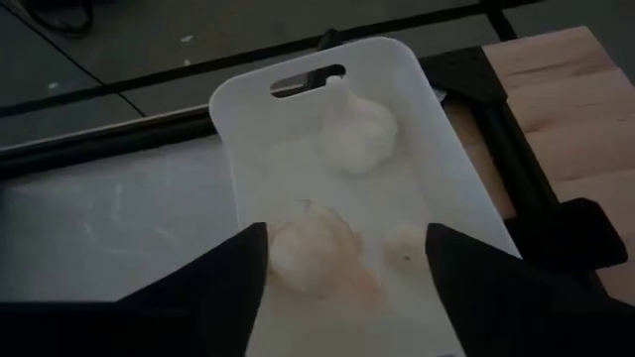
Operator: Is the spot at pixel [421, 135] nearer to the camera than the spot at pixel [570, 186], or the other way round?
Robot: the spot at pixel [421, 135]
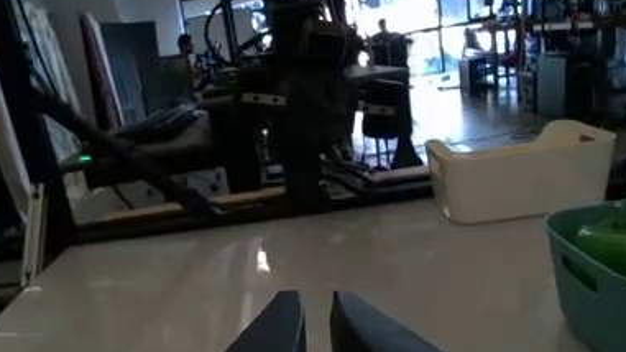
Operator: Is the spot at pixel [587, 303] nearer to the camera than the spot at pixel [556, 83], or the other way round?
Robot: the spot at pixel [587, 303]
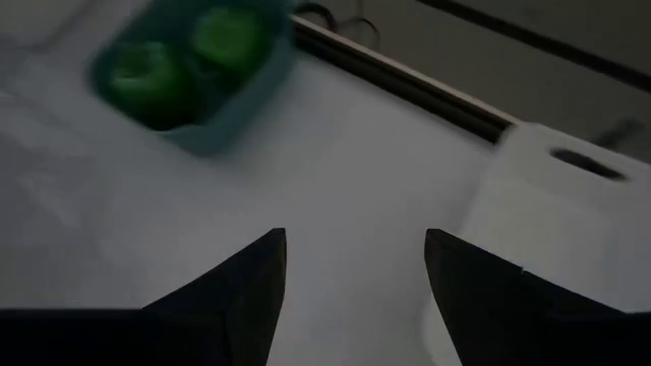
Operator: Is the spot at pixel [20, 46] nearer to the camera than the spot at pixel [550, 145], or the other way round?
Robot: the spot at pixel [550, 145]
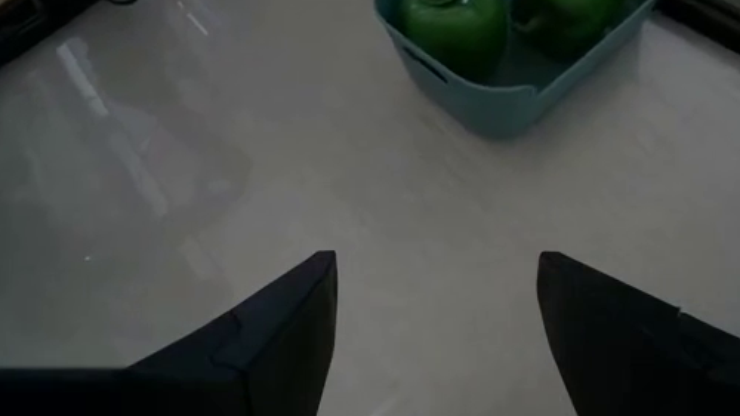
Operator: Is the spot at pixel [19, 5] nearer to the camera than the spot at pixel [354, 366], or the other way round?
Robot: the spot at pixel [354, 366]
